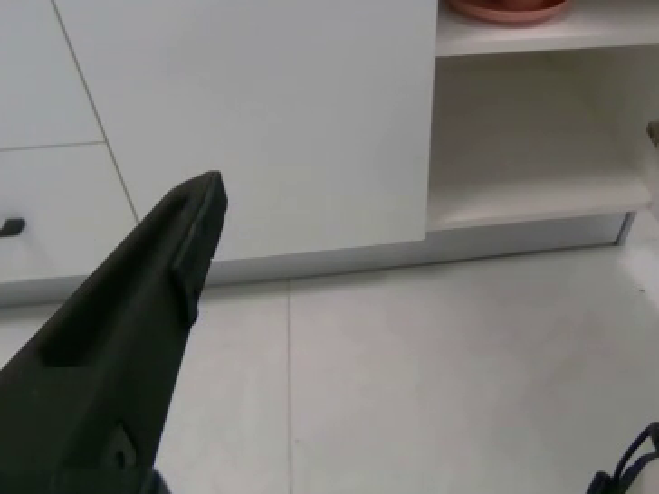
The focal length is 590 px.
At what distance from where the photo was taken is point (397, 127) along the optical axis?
726 mm

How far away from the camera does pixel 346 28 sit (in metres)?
0.639

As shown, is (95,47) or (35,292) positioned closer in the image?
(95,47)

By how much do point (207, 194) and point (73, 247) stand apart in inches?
30.09

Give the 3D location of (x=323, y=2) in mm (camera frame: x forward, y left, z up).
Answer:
(621, 5, 258)

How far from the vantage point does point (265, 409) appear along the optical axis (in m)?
0.798

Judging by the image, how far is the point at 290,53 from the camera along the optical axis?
0.655m

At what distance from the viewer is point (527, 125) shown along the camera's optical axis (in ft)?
3.201

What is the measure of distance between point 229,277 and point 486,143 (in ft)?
1.529

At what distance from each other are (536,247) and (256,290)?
1.499 feet

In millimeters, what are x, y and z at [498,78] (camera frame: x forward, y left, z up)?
(1061, -316, 314)

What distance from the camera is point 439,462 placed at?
2.378 ft

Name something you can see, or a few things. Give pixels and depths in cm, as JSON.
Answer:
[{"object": "floor", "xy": [431, 380], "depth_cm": 80.4}]

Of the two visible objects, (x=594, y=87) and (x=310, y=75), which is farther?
(x=594, y=87)

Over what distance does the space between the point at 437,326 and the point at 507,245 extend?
192 millimetres

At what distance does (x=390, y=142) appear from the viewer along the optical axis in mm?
739

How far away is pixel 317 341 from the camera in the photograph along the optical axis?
0.866 meters

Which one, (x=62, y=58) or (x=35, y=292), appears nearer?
(x=62, y=58)
